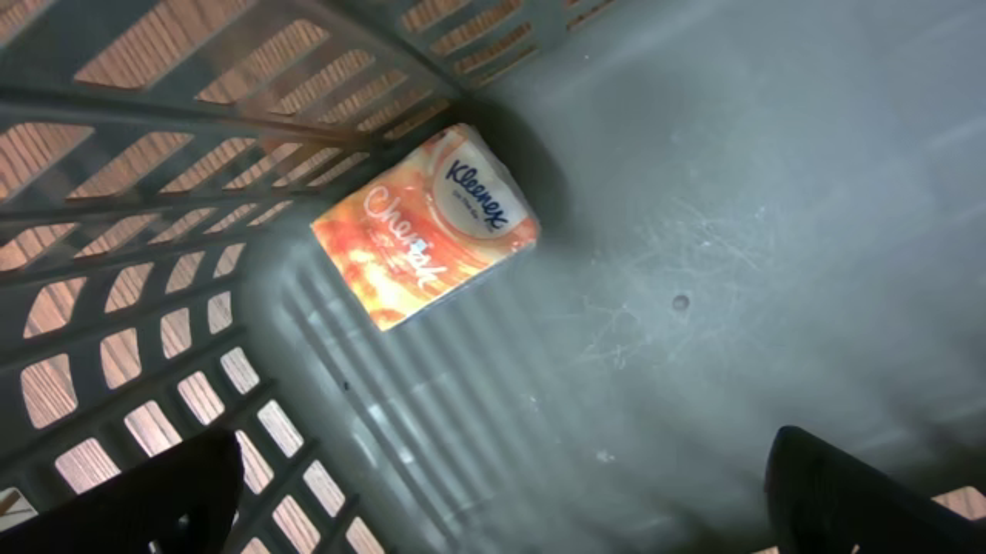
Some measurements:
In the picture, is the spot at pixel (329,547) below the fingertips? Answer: Yes.
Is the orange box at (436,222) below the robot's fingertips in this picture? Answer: No.
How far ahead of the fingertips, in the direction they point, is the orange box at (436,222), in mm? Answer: 100 mm.
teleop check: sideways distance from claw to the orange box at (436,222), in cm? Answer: Left 2.0 cm.
